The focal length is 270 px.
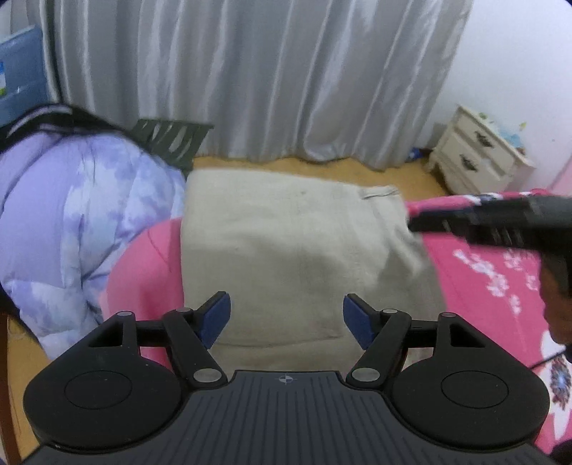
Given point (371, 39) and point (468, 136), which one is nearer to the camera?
point (371, 39)

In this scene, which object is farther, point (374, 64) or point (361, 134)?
point (361, 134)

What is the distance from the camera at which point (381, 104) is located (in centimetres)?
116.2

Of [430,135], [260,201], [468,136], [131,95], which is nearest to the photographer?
[260,201]

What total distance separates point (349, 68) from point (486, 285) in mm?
1015

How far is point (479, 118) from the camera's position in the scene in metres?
1.127

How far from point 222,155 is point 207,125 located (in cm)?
33.9

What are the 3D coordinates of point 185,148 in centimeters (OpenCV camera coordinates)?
(-30.9, -27.8, 75.9)

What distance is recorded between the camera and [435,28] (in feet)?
2.737

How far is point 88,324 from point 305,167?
1.108 meters

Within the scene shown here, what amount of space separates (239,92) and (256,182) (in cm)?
88.4

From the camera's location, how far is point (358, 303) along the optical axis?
0.407 ft

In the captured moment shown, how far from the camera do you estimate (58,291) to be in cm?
30.8

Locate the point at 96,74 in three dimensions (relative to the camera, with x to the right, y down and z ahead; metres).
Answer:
(-0.652, -0.565, 0.628)

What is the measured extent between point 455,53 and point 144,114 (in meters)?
1.563

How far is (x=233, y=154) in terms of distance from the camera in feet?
3.778

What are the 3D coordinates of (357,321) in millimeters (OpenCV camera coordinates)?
(33, 38, 120)

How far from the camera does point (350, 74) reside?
100.0 cm

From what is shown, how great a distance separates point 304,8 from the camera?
2.329ft

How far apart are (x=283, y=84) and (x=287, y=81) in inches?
0.86

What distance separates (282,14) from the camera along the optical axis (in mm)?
706

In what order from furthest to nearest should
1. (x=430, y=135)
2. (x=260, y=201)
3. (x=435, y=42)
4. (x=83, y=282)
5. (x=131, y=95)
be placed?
1. (x=430, y=135)
2. (x=435, y=42)
3. (x=131, y=95)
4. (x=83, y=282)
5. (x=260, y=201)

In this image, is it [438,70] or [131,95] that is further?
[438,70]
